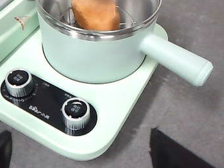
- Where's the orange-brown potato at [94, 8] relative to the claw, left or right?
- right
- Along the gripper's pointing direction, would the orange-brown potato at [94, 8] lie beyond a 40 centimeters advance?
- no
